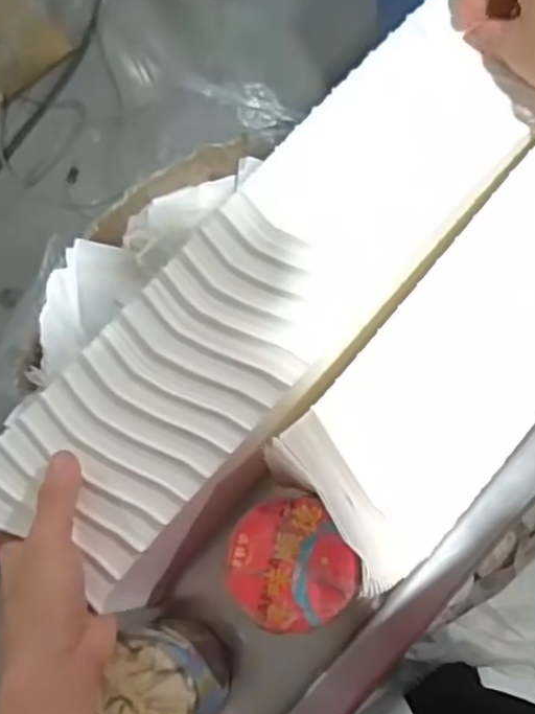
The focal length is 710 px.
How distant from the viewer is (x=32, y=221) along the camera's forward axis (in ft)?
5.490

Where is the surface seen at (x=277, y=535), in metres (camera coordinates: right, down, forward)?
(0.008, 0.112, 0.434)

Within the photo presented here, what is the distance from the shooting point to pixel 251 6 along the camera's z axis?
1739mm

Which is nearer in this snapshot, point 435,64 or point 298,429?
point 298,429

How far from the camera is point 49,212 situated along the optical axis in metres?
1.682

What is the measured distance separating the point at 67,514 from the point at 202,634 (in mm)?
148

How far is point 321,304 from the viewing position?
0.446m

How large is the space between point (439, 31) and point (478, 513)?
32.2 cm

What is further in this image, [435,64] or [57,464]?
[435,64]

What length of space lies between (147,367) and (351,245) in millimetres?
150

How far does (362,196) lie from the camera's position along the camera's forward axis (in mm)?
469

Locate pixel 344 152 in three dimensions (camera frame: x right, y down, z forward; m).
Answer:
(0.053, -0.131, 0.473)

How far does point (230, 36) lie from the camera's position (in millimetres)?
1731

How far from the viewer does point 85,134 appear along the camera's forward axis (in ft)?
5.520

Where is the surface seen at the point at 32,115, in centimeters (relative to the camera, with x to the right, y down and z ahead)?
(-49.7, -51.8, 171.7)

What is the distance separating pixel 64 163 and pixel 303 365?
1374 mm

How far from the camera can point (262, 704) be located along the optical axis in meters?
0.566

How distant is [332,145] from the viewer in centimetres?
47.4

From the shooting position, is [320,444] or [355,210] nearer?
[320,444]

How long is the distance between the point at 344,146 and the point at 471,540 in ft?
0.894

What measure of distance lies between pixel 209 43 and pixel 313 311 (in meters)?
1.456
